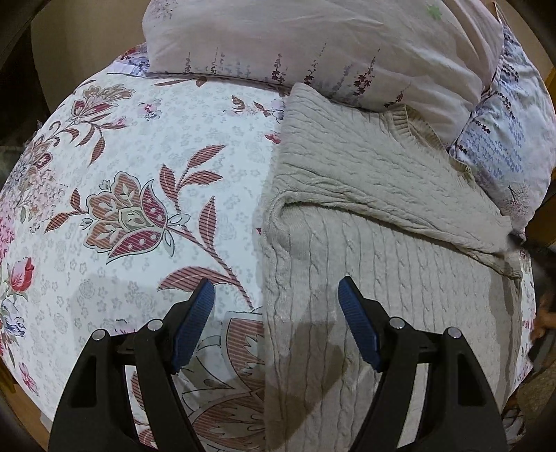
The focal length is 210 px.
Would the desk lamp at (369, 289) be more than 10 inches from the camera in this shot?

no desk lamp in this image

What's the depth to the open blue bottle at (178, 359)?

not in frame

